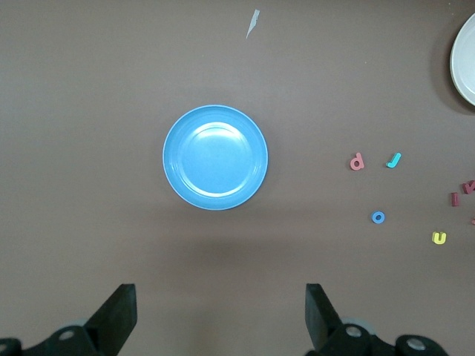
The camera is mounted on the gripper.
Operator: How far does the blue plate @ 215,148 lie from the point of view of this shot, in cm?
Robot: 55 centimetres
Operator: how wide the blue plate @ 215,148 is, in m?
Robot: 0.20 metres
